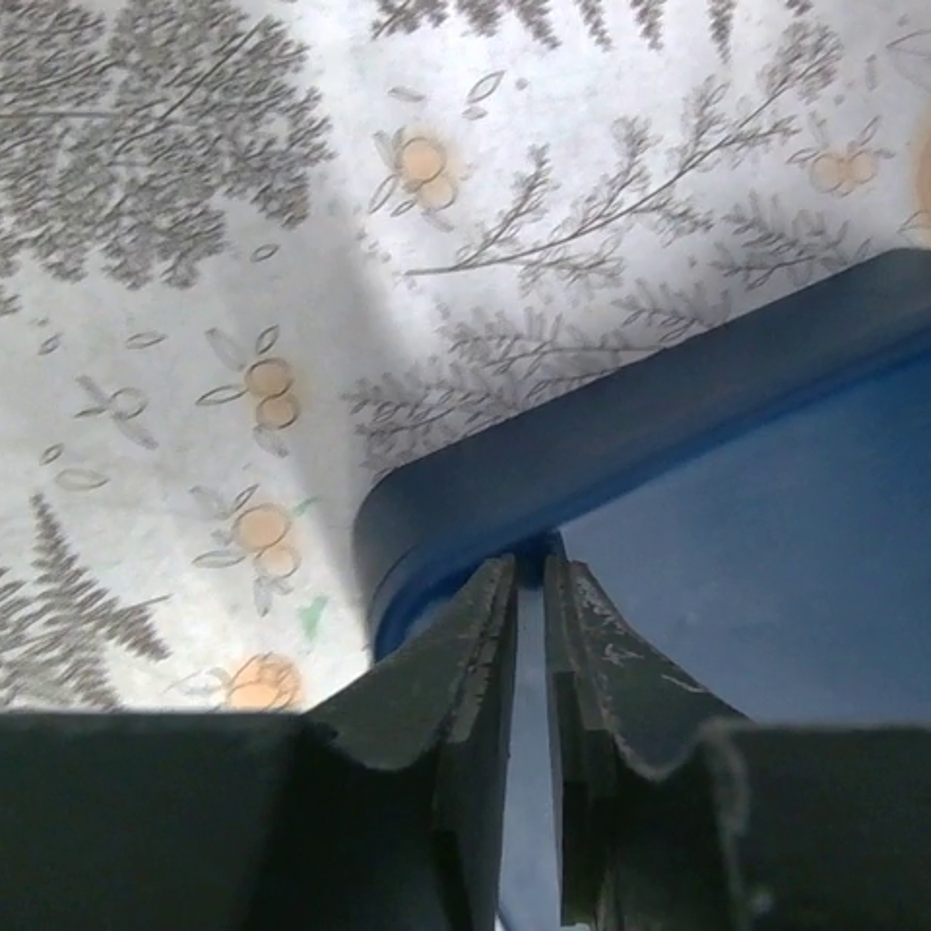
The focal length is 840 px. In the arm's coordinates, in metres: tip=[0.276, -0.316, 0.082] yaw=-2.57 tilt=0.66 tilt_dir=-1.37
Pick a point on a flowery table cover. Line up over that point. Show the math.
Flowery table cover: pixel (165, 253)
Going straight down, the gripper lands at: (524, 570)
Error right in the picture ≈ -0.064 m
Error up in the picture ≈ 0.057 m
Picture right, in the arm's axes = (cos(yaw), sin(yaw)) = (cos(-2.57), sin(-2.57)) = (-0.841, -0.541)
Picture up, in the arm's axes = (-sin(yaw), cos(yaw)) = (0.541, -0.841)
Move = error right × picture right + error up × picture up = -0.064 × (-0.841, -0.541) + 0.057 × (0.541, -0.841) = (0.085, -0.013) m
Goal = tip + move = (0.276, -0.316) + (0.085, -0.013) = (0.361, -0.329) m
Length of the move = √(0.085² + (-0.013)²) = 0.086 m
Lined up before moving (within 0.02 m)? 0.086 ≥ 0.02, so no
